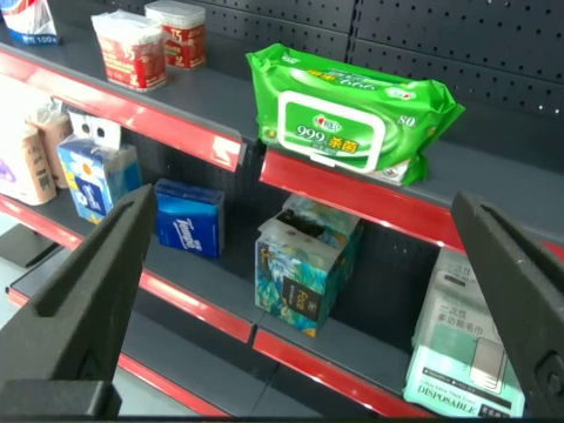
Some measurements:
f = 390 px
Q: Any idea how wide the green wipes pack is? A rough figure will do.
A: 106 millimetres.
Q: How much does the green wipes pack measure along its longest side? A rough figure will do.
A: 194 millimetres.
